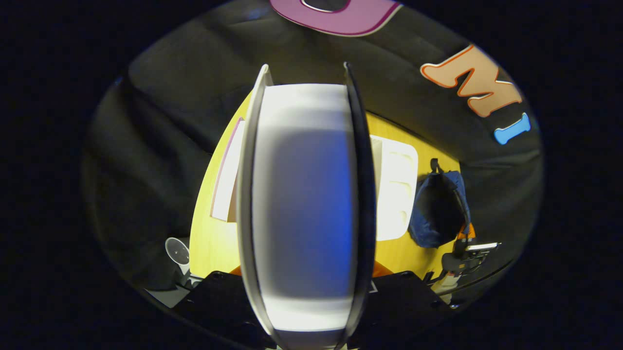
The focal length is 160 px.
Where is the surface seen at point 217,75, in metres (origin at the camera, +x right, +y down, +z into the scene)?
(-0.260, -0.319, 0.280)

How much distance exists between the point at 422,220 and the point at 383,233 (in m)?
0.296

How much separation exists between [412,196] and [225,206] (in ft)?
1.136

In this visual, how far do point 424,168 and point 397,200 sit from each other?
376 mm

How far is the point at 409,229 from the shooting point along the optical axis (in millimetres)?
427

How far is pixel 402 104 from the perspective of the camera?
0.359m

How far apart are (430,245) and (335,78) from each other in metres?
0.711

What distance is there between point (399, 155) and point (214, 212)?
0.341 m

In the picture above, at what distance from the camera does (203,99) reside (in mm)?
351

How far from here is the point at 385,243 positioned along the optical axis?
1.328 ft

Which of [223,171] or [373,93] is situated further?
[373,93]

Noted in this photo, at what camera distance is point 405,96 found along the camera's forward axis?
1.039 ft

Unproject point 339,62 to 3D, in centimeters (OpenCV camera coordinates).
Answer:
(6.5, -30.6, 26.7)

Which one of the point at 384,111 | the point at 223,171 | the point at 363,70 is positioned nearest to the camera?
the point at 223,171

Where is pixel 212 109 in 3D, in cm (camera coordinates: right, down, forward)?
(-35.2, -27.2, 42.4)

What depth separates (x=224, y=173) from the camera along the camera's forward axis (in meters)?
0.174

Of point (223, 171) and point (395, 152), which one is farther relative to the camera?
point (395, 152)

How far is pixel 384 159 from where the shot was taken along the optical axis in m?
0.282

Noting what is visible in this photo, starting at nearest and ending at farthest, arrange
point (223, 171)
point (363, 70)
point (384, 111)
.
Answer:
point (223, 171), point (363, 70), point (384, 111)

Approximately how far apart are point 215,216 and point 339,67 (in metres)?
0.423

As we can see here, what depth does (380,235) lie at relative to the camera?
27.5 cm

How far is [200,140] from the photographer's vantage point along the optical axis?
555 millimetres

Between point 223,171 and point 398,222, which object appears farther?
point 398,222
